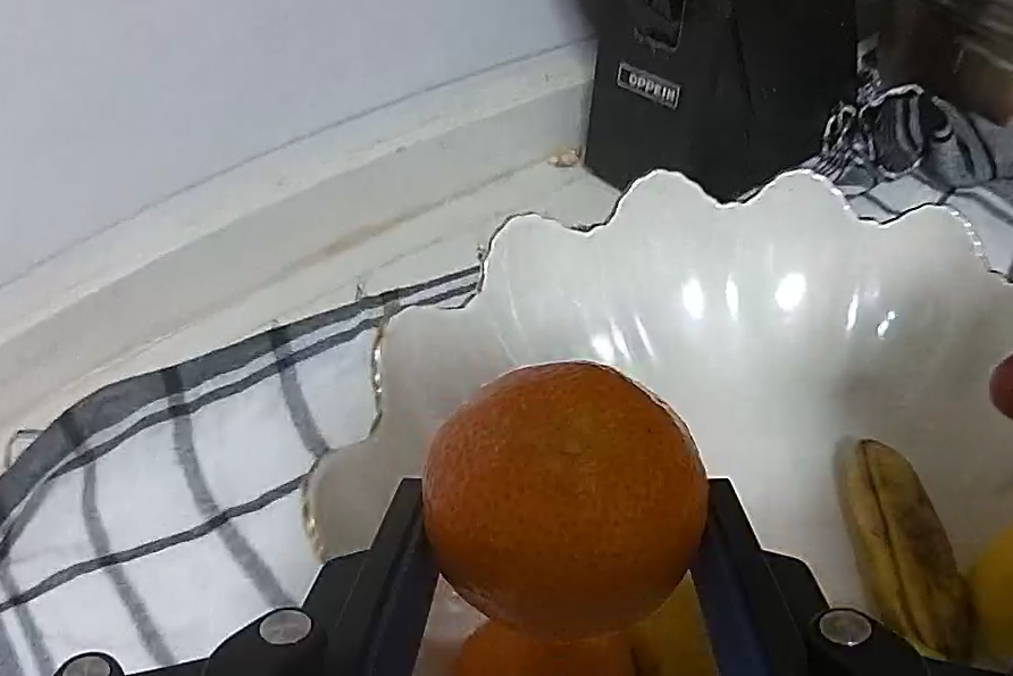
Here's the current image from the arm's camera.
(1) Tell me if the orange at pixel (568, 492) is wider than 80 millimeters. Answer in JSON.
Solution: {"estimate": false}
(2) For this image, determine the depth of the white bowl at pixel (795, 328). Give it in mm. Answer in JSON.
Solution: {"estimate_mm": 274}
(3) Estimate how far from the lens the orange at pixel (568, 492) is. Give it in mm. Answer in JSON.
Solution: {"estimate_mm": 95}
